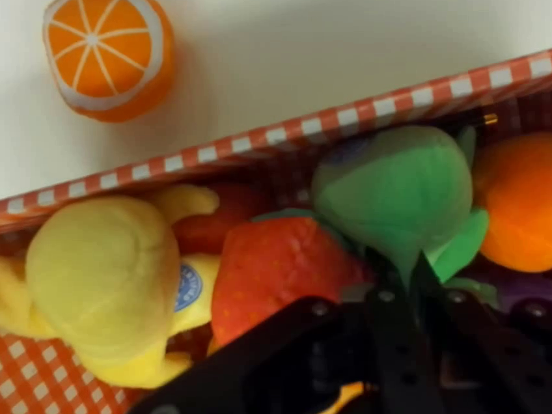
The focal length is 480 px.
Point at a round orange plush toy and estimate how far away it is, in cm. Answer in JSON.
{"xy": [539, 202], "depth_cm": 17.7}
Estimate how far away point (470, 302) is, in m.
0.12
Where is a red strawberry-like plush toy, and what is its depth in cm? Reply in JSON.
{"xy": [282, 267], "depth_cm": 15.6}
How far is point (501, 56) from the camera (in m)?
0.22
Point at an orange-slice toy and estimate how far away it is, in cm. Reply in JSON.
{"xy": [106, 45], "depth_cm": 18.4}
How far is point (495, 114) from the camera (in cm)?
21.9
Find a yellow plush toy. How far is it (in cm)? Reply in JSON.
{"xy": [103, 275], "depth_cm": 14.4}
